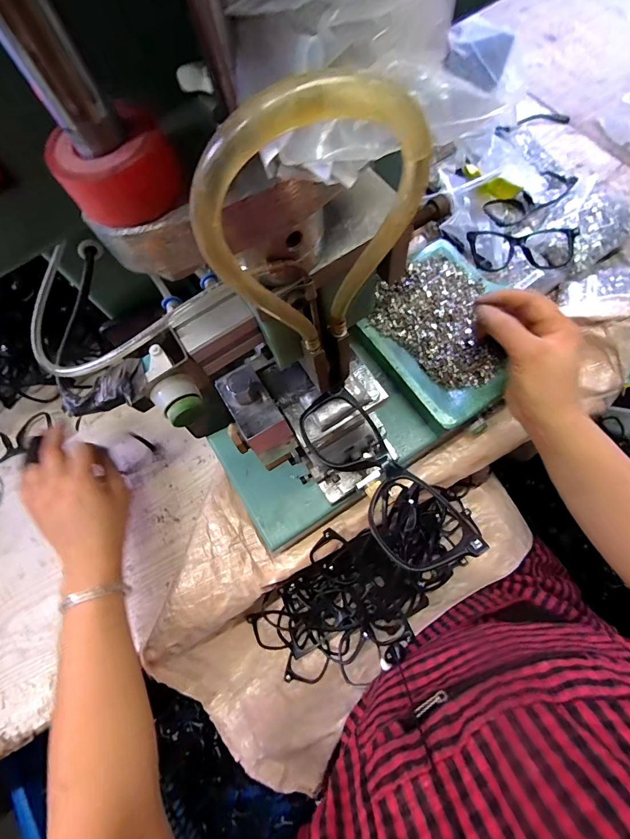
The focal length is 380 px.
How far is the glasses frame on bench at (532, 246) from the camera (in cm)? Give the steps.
Edges: (469, 252), (574, 247)
Physical size: about 13.0 cm
Size in the image = sqrt((574 - 469)^2 + (252 - 247)^2) = 105 px
Distance from the camera = focal length * physical size / size in the image = 380 * 13.0 / 105 = 47.0 cm
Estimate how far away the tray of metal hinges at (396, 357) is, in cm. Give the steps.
Edges: (411, 263), (504, 378)
Physical size: about 16.0 cm
Size in the image = sqrt((504 - 411)^2 + (378 - 263)^2) = 148 px
Distance from the camera = focal length * physical size / size in the image = 380 * 16.0 / 148 = 41.1 cm
